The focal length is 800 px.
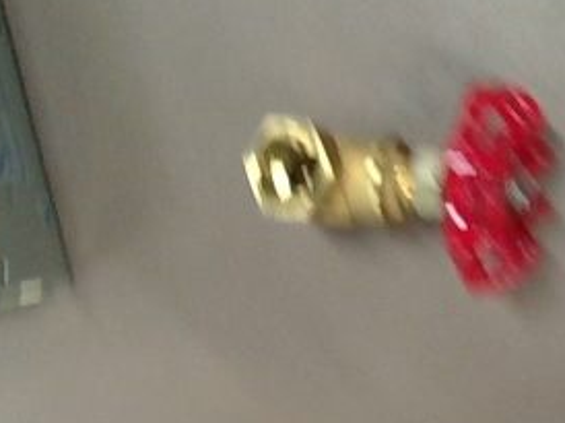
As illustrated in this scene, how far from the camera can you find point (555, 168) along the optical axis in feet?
0.714

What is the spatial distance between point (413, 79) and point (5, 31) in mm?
144

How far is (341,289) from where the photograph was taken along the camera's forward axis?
24.6 cm

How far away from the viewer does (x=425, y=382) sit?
23.5 centimetres

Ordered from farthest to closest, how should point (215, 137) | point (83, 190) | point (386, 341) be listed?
point (83, 190) → point (215, 137) → point (386, 341)

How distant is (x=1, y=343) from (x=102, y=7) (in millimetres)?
125

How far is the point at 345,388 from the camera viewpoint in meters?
0.246

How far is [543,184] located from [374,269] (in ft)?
0.184

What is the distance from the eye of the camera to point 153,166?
10.70 inches

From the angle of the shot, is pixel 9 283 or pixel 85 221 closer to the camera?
pixel 9 283

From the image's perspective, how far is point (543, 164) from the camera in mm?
211

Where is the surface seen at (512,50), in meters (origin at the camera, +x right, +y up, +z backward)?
(0.064, 0.044, -0.222)

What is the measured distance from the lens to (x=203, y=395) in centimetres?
26.8

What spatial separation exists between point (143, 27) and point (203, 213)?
6.2 cm

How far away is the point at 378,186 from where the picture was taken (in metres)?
0.209

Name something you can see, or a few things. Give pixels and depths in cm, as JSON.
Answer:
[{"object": "red-handled brass valve", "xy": [417, 192], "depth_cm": 20.9}]

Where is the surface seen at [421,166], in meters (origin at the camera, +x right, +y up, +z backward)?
(0.037, 0.012, -0.211)

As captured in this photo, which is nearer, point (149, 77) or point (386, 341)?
point (386, 341)
